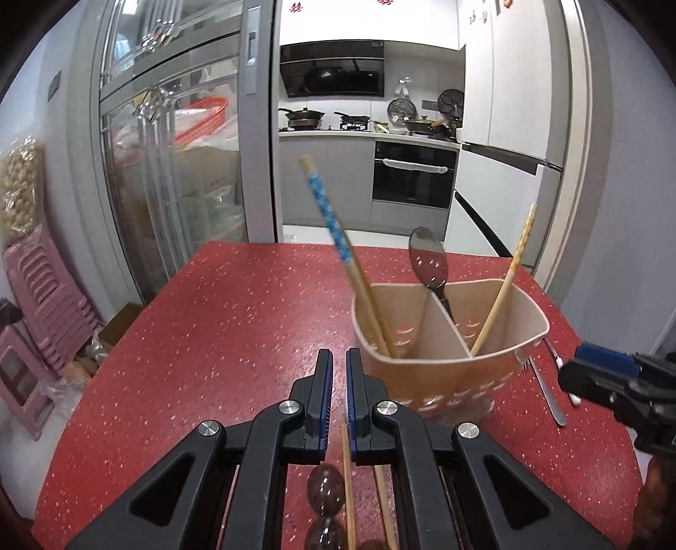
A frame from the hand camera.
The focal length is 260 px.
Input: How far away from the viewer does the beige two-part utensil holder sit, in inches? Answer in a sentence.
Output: The image puts the beige two-part utensil holder at a depth of 7 inches.
